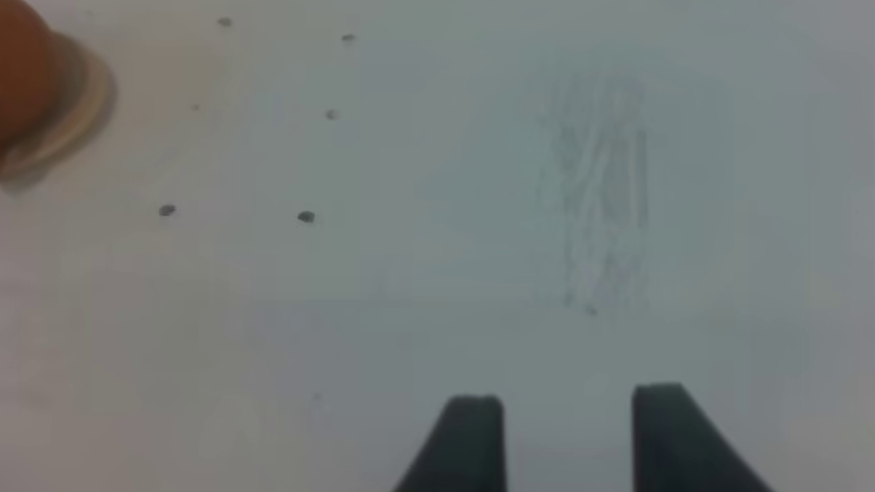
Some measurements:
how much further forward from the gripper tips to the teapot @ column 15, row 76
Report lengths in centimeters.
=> 36.3 cm.
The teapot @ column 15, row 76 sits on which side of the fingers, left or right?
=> Left.
